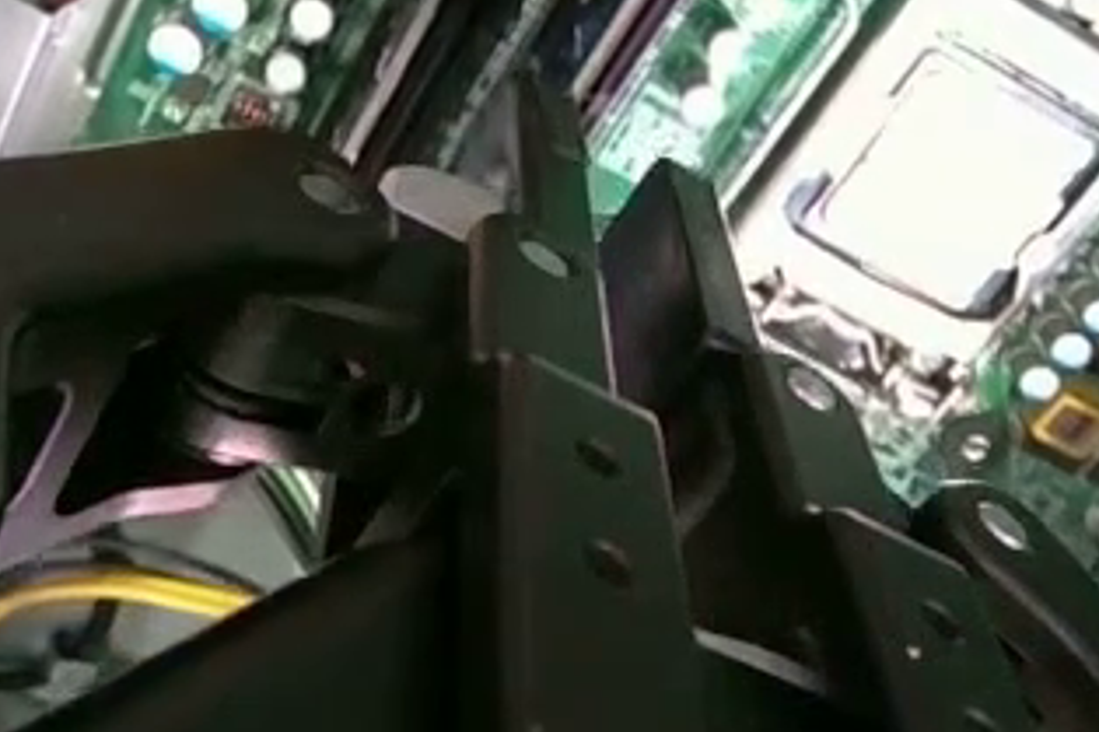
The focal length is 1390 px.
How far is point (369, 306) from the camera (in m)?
0.109
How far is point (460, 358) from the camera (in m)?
0.107
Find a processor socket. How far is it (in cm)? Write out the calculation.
Position in the image: (974, 131)
Edge pixels: (830, 311), (1062, 16)
Apparent span = √((1062 − 830)² + (311 − 16)²) = 375 px
Actual span ≈ 5.5 cm
Depth = focal length × actual span / apparent span = 1390 × 5.5 / 375 = 20.4 cm
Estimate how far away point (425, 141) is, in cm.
21.0
